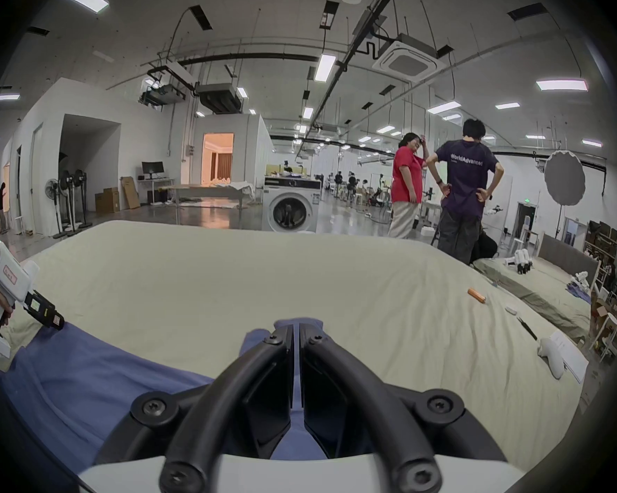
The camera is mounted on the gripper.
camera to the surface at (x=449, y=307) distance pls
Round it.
The camera is 43 centimeters from the surface at (x=449, y=307).
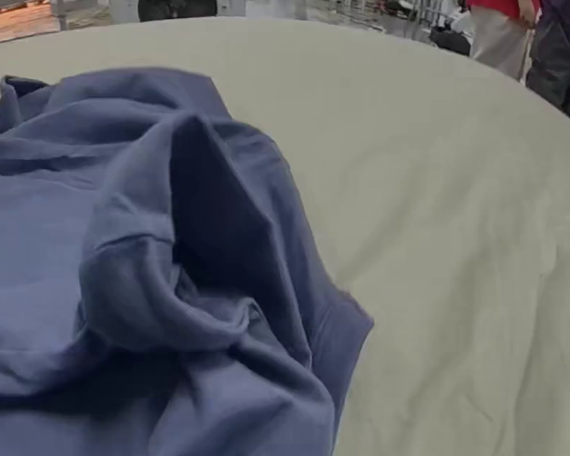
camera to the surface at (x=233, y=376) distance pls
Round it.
The camera is 16 centimeters from the surface at (x=233, y=376).
